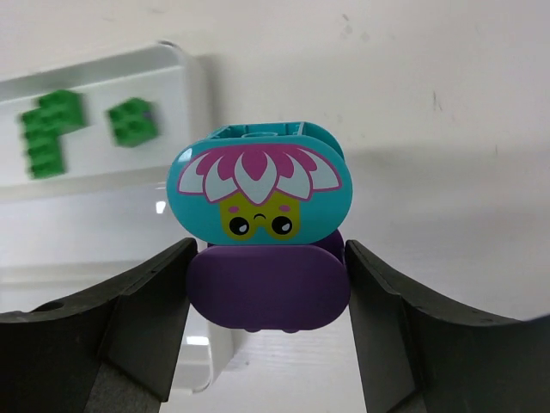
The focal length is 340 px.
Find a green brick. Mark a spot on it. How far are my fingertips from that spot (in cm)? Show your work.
Where the fingertips would meet: at (269, 247), depth ≈ 14.9 cm
Green brick: at (134, 128), depth ≈ 28.0 cm
Ahead = object depth − fingertip depth = 28.0 − 14.9 = 13.1 cm
Right of the fingertips ≈ -11.8 cm
Down from the fingertips ≈ -8.2 cm
Distance = √(ahead² + right² + down²) = √(13.1² + (-11.8)² + (-8.2)²) = 19.4 cm
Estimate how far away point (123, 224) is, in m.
0.30
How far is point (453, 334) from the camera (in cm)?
5.3
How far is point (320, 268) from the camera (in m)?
0.12
